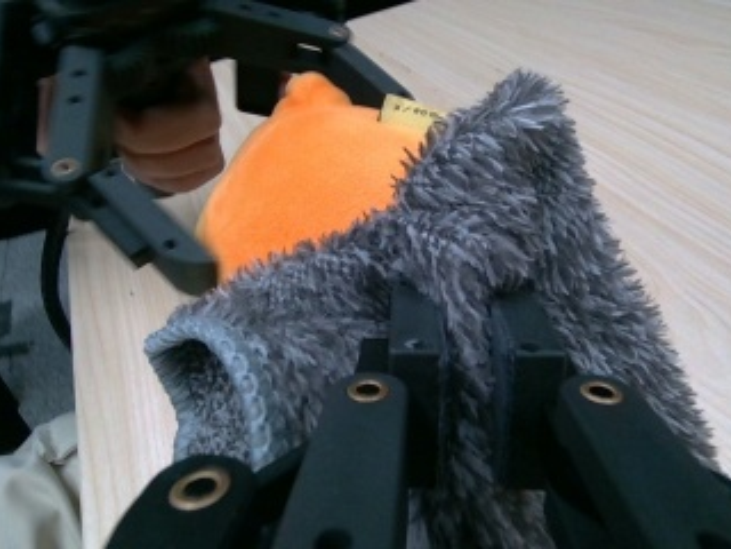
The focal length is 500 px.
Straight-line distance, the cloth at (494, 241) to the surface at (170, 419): 17.5 cm.
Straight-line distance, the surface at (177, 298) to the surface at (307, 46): 14.8 cm.
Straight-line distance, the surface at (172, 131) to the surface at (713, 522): 20.6 cm.
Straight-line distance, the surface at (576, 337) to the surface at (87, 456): 19.9 cm.
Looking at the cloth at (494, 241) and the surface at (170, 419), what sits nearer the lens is the cloth at (494, 241).
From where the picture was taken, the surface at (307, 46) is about 18.4 cm away.
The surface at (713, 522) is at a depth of 4.3 cm.
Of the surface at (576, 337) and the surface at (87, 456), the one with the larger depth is the surface at (87, 456).
